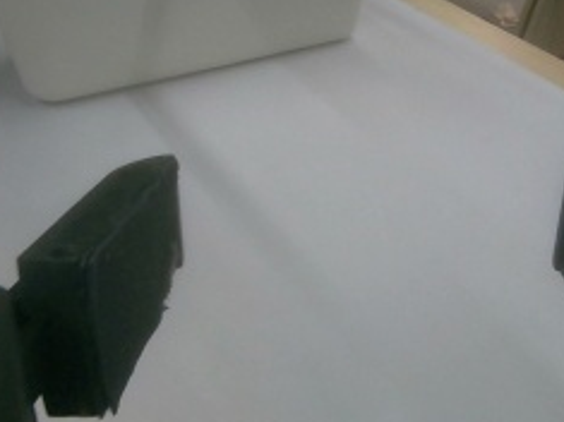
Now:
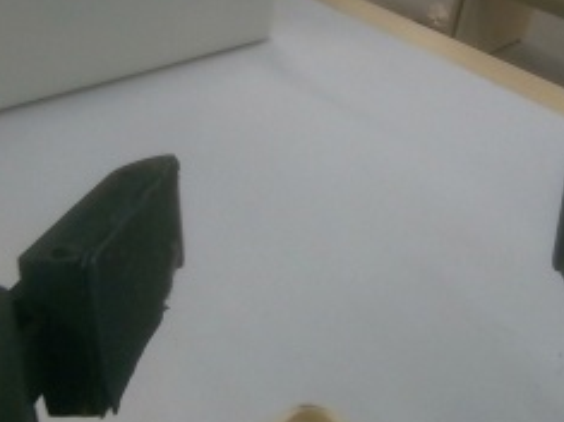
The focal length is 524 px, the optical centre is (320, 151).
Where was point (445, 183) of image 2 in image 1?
[538, 213]
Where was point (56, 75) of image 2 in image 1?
[137, 65]
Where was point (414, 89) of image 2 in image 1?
[502, 104]
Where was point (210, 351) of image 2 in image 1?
[287, 382]
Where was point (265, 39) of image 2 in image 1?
[346, 38]
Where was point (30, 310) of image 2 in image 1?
on the gripper
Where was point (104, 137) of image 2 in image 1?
[182, 133]
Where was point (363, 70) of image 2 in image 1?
[448, 79]
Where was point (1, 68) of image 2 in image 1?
[85, 55]
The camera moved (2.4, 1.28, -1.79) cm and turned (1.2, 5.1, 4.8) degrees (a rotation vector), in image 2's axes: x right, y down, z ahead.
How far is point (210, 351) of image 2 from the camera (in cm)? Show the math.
In image 1: (287, 382)
Lens distortion: small
With the camera's turn undone = (287, 382) rotated by (-1.2, -5.1, -4.8) degrees = (260, 401)
Disparity in x = 260 - 210 = 50 px
Pixels from centre = 260 - 320 = -60 px
Depth = (focal length * move right - pixels from centre * move ahead) / disparity = (524 * 2.4 - (-60) * (-1.79)) / 50 = (1257.6 - 107.4) / 50 = 1150.2 / 50 = 23.0 cm
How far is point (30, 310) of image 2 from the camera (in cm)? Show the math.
In image 1: it moves with the camera, so can't triangulate
Estimated depth ≈ 6.4 cm
